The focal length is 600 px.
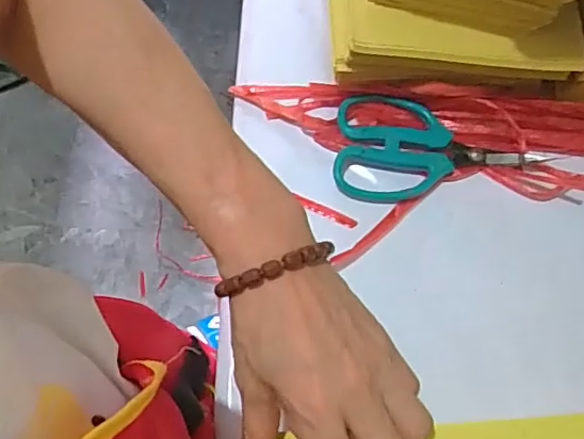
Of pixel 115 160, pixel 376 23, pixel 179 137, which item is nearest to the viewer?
pixel 179 137

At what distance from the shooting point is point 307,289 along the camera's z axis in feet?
0.895

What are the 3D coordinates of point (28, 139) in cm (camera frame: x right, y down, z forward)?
(-63.6, -19.4, 143.6)

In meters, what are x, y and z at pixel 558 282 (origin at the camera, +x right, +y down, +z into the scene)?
(0.190, 0.045, 0.423)

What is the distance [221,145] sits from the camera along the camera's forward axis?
27.7cm

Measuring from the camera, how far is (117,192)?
4.549 ft

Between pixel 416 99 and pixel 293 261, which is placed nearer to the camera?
pixel 293 261

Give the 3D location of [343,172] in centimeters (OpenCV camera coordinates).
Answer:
(3.7, -3.4, 42.9)

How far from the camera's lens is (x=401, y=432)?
268mm

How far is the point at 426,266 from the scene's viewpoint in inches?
16.70

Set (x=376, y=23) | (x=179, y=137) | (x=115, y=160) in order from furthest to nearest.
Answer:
(x=115, y=160) → (x=376, y=23) → (x=179, y=137)

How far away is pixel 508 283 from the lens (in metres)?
0.425

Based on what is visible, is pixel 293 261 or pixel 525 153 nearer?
pixel 293 261

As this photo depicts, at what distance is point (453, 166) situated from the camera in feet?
1.410

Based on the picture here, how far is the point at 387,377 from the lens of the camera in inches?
10.68

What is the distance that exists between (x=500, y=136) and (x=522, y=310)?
127 mm

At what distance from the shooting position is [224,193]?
0.272 meters

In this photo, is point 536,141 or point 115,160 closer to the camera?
point 536,141

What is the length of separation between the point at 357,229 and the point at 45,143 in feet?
3.992

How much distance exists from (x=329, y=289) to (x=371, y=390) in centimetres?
5.0

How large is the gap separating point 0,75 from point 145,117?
140.7 centimetres

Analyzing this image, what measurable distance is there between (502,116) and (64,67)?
31.0cm

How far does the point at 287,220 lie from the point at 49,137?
1308mm
